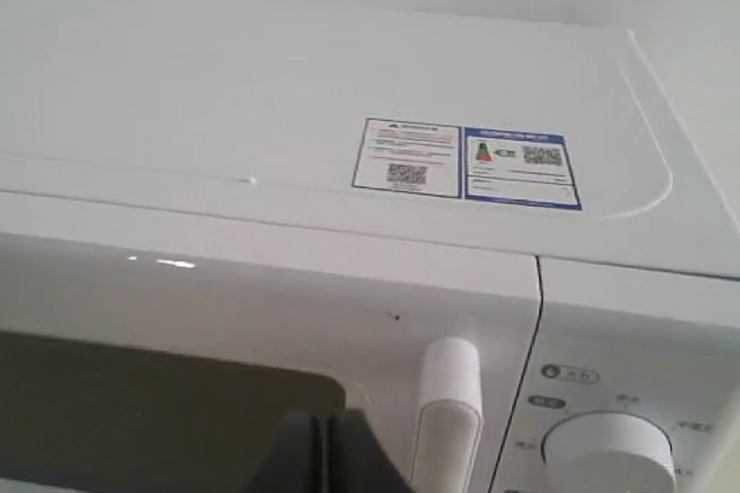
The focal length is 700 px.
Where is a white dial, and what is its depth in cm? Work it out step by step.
Pixel: (608, 458)
Opposite edges: (549, 479), (670, 455)
Span in the image = √((670 - 549)² + (479 - 455)²) = 123 px
Real span ≈ 4.3 cm
Distance = focal length × real span / span in the image = 700 × 4.3 / 123 = 24.5 cm
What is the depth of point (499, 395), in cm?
26.2
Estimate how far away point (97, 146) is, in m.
0.311
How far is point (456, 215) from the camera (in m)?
0.272
